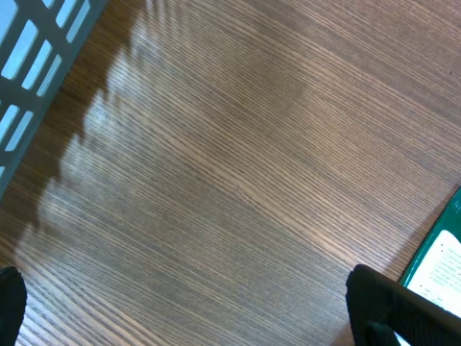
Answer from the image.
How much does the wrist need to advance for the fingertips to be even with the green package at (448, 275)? 11.7 cm or so.
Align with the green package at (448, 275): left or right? Right, judging by the image.
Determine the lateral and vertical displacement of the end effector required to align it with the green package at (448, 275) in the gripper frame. Go 21.0 cm to the right and 11.1 cm down.
